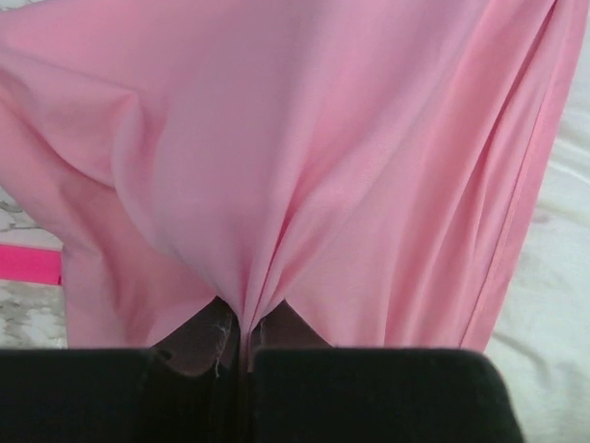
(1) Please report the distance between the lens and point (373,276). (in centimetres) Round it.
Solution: Approx. 19 centimetres.
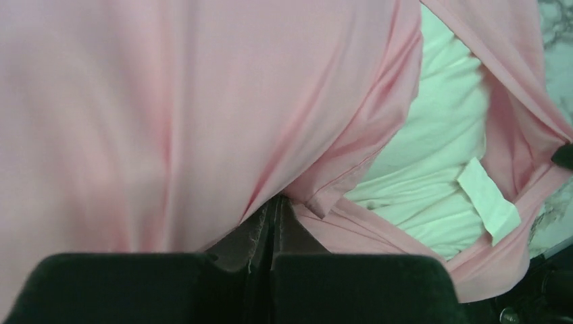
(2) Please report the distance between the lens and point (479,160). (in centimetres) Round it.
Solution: Approx. 22 centimetres.
